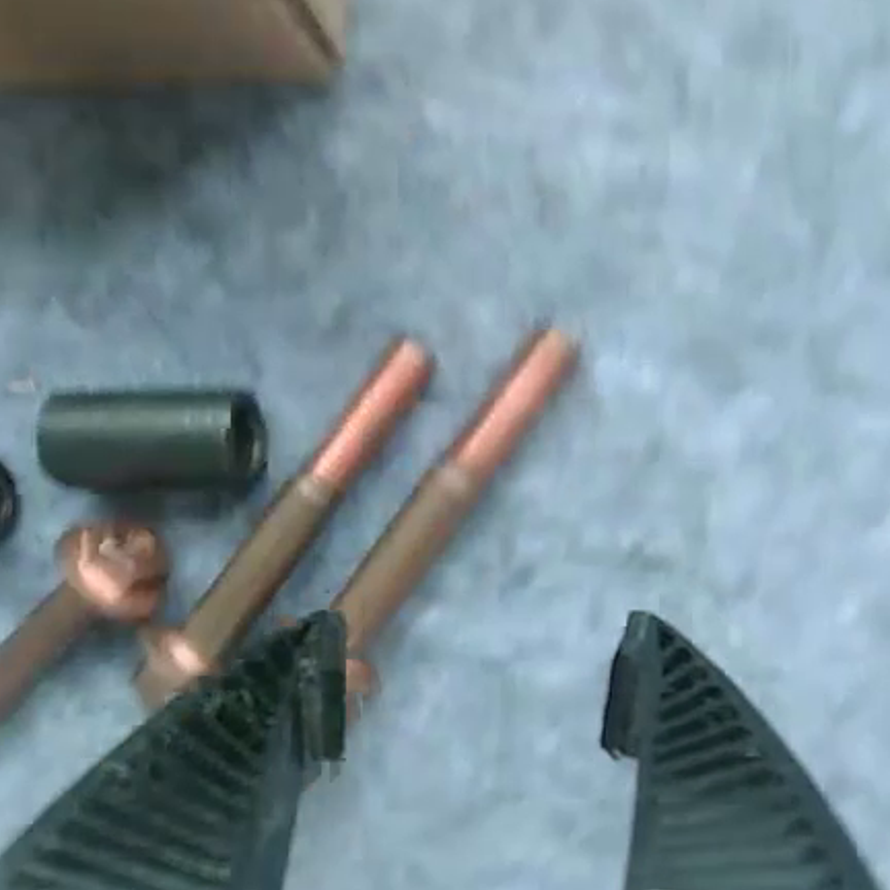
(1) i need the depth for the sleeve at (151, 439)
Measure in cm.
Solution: 14.8 centimetres
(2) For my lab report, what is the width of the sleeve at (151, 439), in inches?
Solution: 0.6 inches
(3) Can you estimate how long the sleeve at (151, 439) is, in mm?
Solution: 37 millimetres
